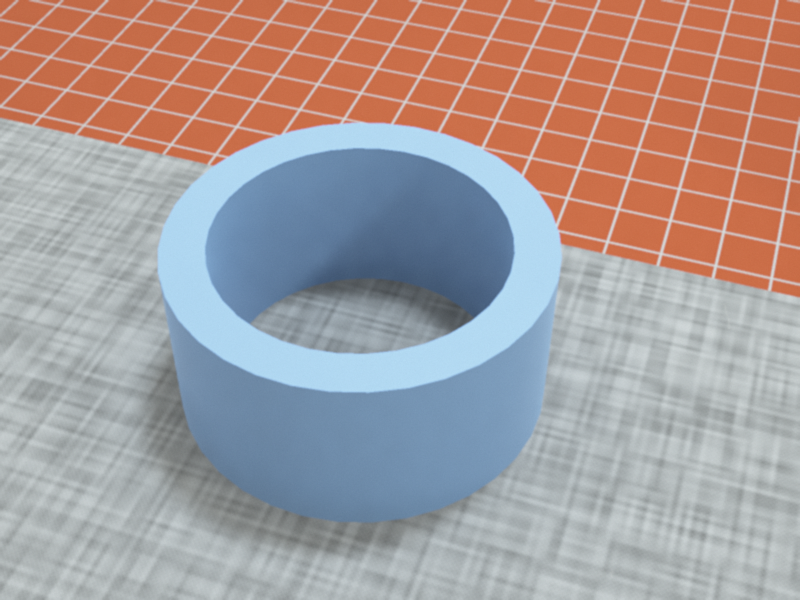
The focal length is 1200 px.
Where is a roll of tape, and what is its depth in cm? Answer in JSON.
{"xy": [360, 405], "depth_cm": 26.3}
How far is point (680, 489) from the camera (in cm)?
30.1
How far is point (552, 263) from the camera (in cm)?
29.0
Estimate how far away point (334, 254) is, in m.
0.348
